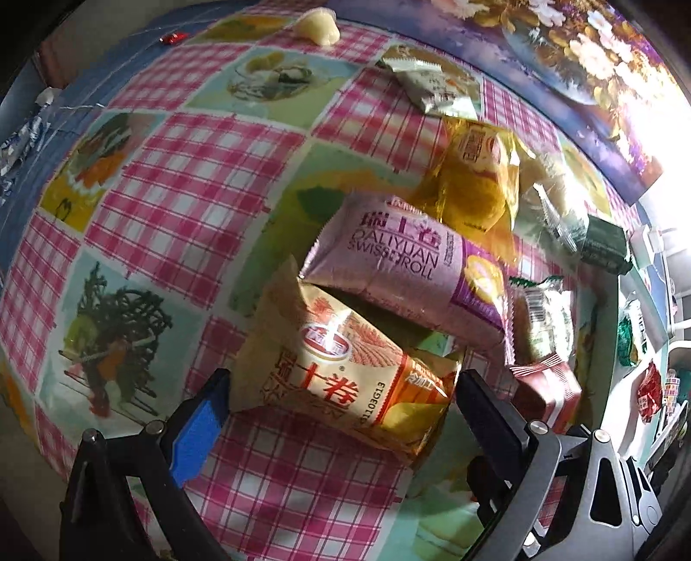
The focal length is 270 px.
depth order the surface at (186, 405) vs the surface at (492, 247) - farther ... the surface at (492, 247)
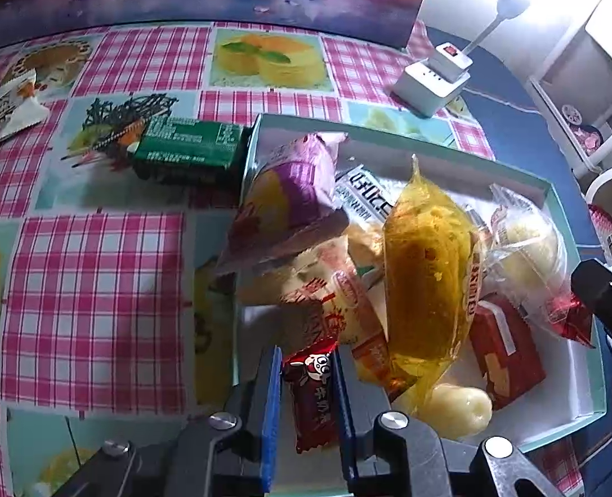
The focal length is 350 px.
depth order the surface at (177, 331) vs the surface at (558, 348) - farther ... the surface at (558, 348)
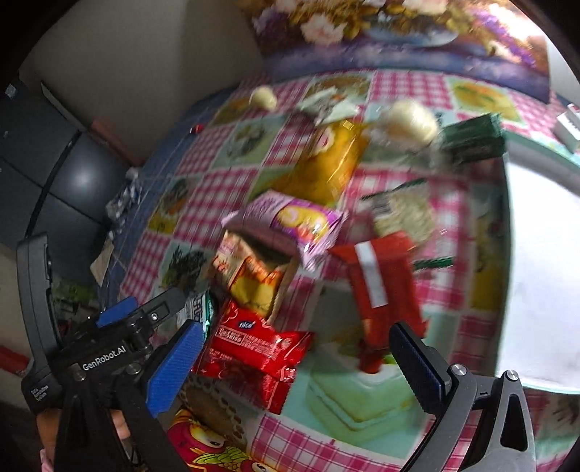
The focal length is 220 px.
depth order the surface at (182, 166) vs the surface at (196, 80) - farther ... the surface at (196, 80)
